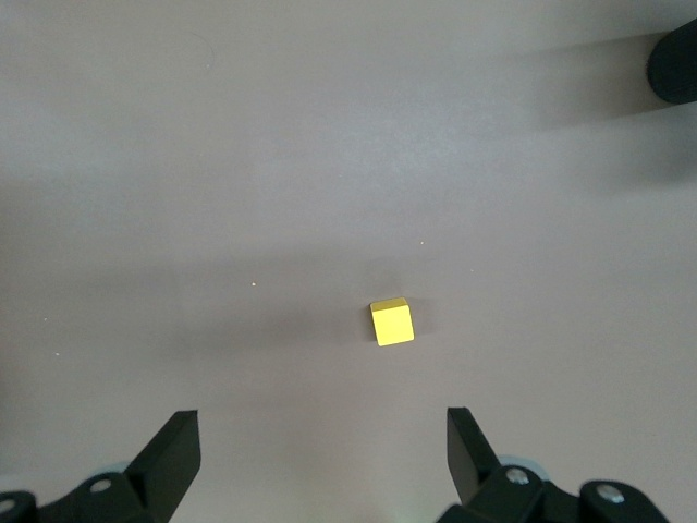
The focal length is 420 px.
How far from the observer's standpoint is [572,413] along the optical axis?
64.0 cm

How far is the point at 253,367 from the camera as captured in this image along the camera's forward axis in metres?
0.631

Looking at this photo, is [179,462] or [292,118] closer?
[179,462]

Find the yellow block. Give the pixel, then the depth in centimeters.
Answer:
(392, 324), 56.5 centimeters

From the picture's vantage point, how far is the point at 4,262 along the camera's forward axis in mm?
604

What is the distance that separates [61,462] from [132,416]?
14.3cm

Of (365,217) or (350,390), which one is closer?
(365,217)

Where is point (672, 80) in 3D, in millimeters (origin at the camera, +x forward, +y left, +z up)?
(525, -404, 230)

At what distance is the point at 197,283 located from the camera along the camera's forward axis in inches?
23.99

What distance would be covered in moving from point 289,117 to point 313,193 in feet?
0.350

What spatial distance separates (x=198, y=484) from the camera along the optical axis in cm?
66.5

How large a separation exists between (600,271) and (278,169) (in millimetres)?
481

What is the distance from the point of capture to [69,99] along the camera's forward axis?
0.565 m

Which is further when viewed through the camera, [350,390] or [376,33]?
[350,390]

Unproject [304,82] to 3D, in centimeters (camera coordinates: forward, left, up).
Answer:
(56.1, 6.3, 24.2)

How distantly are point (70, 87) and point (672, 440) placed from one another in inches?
40.10

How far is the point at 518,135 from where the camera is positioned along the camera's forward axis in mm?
571

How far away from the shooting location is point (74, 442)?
653 millimetres
